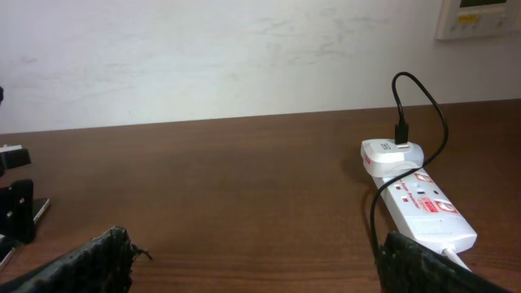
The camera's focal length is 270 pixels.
### How far in the gripper's pointing direction does the white adapter at pixel (391,159) lie beyond the fingertips?
Approximately 22.6 cm

### The white adapter at pixel (391,159): left or right of the hand?
Right

